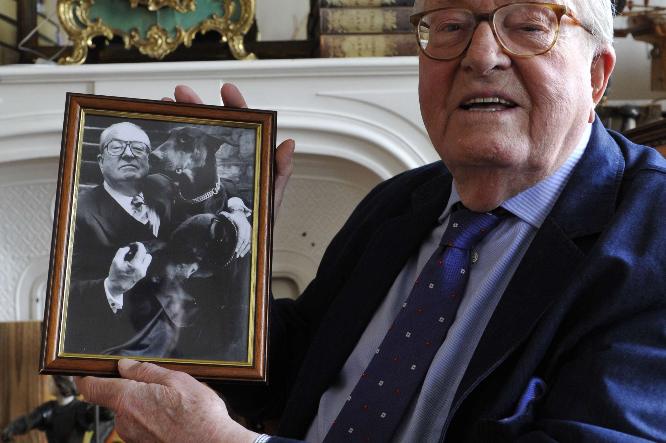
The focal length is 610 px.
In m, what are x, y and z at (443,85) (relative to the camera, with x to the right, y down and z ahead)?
(0.17, -0.21, 0.94)

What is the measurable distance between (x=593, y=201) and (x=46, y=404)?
1.92 metres

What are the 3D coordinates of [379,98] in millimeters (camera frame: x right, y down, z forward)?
(152, -401, 1977)

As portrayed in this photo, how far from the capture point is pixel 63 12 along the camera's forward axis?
1939 millimetres

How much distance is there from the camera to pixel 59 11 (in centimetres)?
194

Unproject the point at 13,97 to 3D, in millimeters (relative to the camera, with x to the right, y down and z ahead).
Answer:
(-1030, -399, 1963)

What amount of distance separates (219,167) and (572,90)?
0.53m

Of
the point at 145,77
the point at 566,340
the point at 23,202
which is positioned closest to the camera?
the point at 566,340

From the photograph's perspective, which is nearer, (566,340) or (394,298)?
(566,340)

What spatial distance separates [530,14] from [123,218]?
0.65 metres

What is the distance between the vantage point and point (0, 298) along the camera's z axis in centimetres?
234

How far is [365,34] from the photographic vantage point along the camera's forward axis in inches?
77.2

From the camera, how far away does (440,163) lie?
4.07 feet

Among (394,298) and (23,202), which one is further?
(23,202)

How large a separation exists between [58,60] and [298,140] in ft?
2.87

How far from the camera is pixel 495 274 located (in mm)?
893

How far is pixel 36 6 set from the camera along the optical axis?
7.20ft

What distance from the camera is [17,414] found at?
2141 millimetres

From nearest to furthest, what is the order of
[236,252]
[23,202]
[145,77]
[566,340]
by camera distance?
1. [566,340]
2. [236,252]
3. [145,77]
4. [23,202]

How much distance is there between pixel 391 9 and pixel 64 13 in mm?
1041

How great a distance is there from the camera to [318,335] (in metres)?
1.09

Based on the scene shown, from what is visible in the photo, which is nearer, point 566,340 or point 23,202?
point 566,340

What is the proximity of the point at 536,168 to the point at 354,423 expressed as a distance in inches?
18.2
